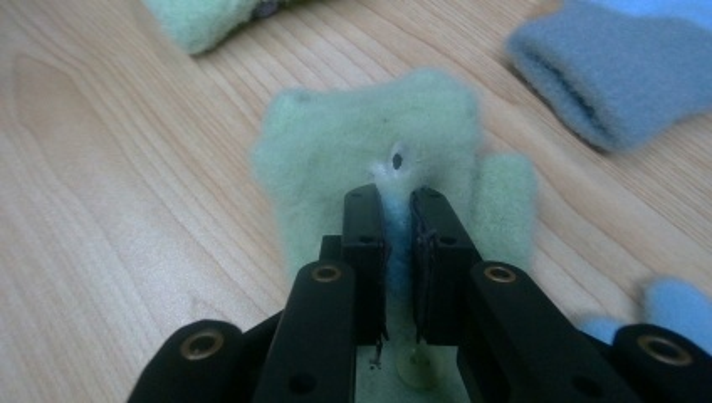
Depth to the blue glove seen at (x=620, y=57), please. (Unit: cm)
Around 12.4 cm

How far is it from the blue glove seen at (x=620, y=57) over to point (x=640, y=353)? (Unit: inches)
Around 4.5 in

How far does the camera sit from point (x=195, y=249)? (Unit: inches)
Around 4.6 in

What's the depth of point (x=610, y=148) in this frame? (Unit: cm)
Around 12.1 cm

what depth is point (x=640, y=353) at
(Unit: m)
Around 0.051 m

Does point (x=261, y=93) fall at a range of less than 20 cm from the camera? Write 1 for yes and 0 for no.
1

